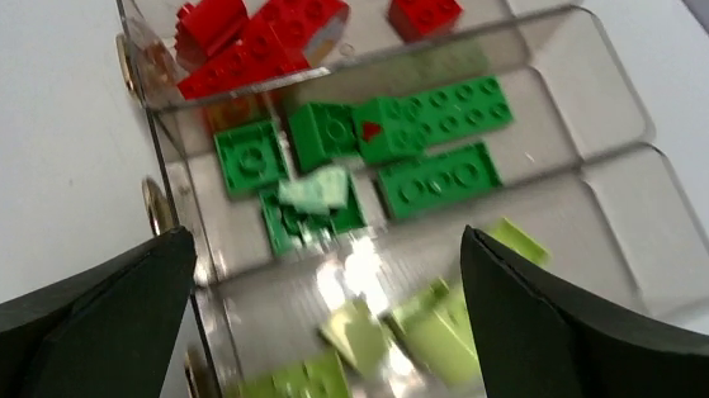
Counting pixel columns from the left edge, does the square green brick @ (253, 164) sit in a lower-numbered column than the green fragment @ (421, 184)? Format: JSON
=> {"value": "yes"}
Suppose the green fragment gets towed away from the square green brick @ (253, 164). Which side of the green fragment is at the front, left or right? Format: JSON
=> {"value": "right"}
